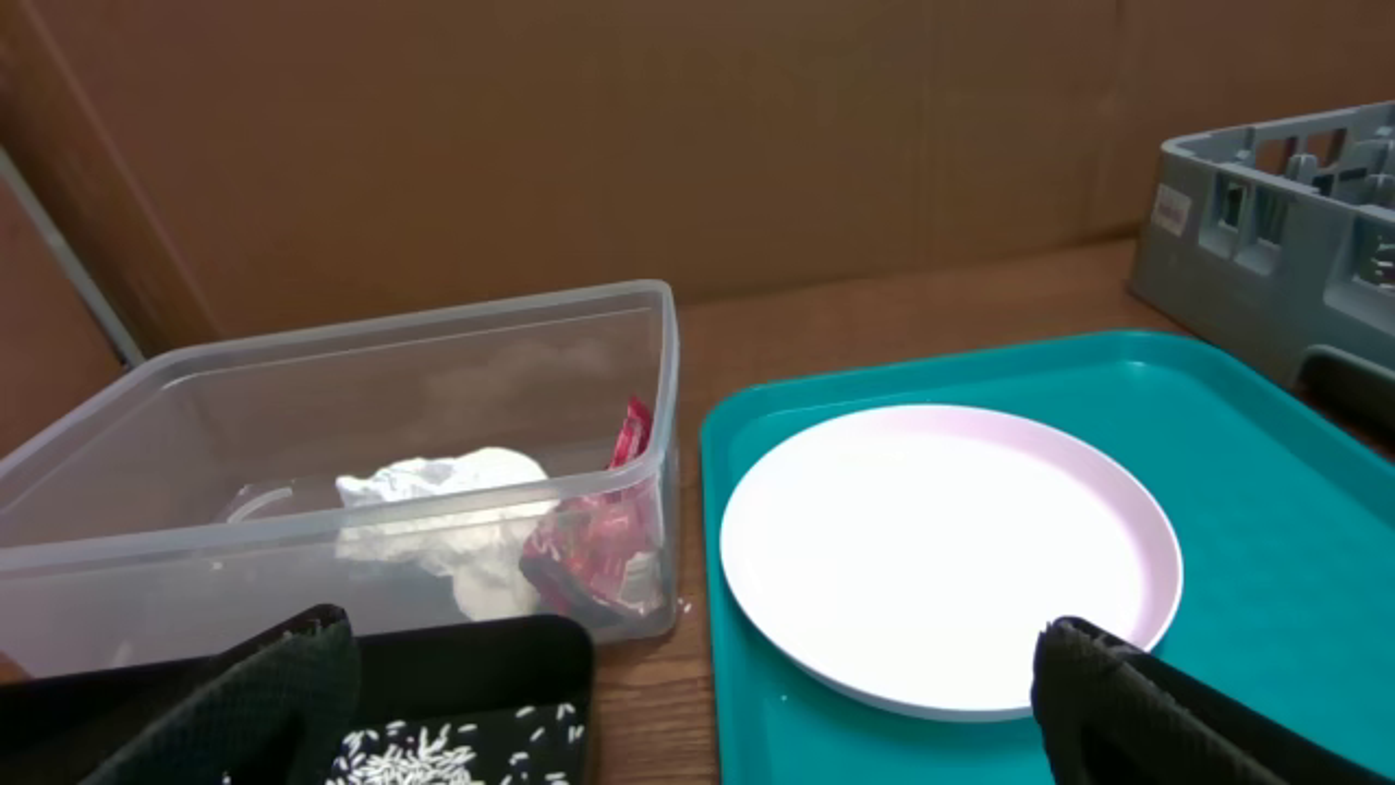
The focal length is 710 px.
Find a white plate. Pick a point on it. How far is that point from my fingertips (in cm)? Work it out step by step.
Where the fingertips would meet: pixel (693, 645), depth ~ 9.5 cm
White plate: pixel (938, 524), depth ~ 33.2 cm
Ahead = object depth - fingertip depth = 33.2 - 9.5 = 23.7 cm
Right of the fingertips ~ 11.3 cm
Down from the fingertips ~ 2.7 cm
Total distance = sqrt(ahead**2 + right**2 + down**2) = sqrt(23.7**2 + 11.3**2 + 2.7**2) = 26.4 cm
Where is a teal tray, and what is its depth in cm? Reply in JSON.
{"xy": [1271, 489], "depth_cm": 32.5}
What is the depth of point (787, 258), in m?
0.603
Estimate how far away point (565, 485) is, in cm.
25.4
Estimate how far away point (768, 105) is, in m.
0.538
